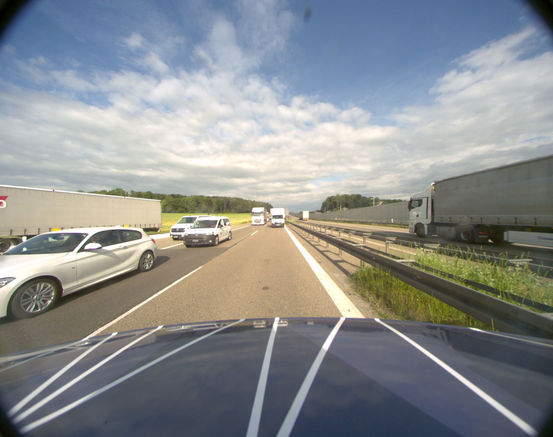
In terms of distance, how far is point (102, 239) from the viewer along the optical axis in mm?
4840

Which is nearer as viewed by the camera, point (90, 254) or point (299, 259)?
point (90, 254)

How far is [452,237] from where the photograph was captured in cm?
1201

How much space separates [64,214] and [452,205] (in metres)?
26.9

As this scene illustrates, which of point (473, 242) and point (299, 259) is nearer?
point (299, 259)

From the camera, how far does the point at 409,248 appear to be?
6070mm

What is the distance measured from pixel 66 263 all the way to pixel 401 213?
45.8 m

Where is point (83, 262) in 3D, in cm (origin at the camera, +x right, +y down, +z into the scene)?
(-404, 87, 406)

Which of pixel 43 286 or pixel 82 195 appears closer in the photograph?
pixel 43 286

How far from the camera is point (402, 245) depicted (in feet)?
23.1

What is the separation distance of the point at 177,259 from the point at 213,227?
4786mm

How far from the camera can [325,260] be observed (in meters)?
7.31

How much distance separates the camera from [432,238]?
1486cm

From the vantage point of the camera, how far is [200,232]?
10851 millimetres

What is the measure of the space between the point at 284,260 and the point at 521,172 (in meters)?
11.2

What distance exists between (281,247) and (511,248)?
35.5 ft

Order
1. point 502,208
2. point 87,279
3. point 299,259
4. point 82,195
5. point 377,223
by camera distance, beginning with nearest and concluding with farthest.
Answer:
point 87,279 < point 299,259 < point 502,208 < point 82,195 < point 377,223

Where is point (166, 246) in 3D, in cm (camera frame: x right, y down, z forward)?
(-729, 169, 1274)

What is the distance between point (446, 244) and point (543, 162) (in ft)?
17.3

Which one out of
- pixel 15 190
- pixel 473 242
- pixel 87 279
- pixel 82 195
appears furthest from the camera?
pixel 82 195

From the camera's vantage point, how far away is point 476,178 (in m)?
10.5

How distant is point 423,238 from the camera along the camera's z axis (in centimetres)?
1495

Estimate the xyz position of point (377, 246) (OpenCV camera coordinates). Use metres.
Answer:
(5.54, 1.43, 10.80)
